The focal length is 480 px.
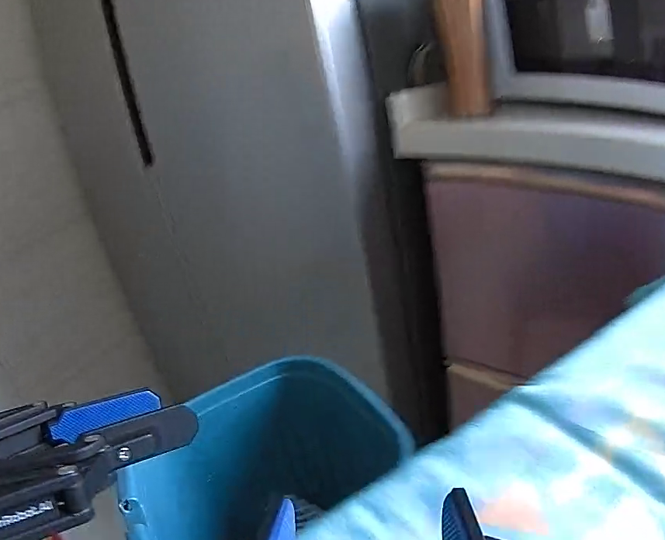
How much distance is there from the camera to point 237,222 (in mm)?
801

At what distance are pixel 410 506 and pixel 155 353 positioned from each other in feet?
4.396

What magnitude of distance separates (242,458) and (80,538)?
1125 millimetres

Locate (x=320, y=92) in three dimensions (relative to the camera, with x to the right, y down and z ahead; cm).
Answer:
(-1.7, -22.3, 56.7)

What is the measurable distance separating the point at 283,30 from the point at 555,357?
0.567m

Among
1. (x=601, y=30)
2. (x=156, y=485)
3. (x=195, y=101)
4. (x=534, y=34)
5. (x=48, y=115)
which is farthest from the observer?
(x=48, y=115)

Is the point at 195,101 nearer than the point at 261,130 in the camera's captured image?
No

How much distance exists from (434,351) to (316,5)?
1.902 feet

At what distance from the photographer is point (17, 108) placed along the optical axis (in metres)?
1.026

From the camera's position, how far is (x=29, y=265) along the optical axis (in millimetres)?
1106

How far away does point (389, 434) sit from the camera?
1.014 feet

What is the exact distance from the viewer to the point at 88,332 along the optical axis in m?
1.258

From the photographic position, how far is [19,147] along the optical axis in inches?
41.33

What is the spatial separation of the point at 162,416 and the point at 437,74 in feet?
2.058

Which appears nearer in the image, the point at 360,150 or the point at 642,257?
the point at 642,257

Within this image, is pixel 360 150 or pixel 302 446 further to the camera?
pixel 360 150

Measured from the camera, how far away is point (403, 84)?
0.651m

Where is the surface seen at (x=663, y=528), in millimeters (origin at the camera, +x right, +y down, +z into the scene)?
(140, 100, 142)

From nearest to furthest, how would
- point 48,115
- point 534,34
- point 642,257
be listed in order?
point 642,257 < point 534,34 < point 48,115

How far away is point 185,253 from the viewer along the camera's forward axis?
96.6 cm

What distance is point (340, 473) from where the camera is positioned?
0.402 metres

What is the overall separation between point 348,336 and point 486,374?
8.91 inches

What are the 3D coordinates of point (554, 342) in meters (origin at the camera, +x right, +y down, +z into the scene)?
(0.304, 0.089, 0.600)
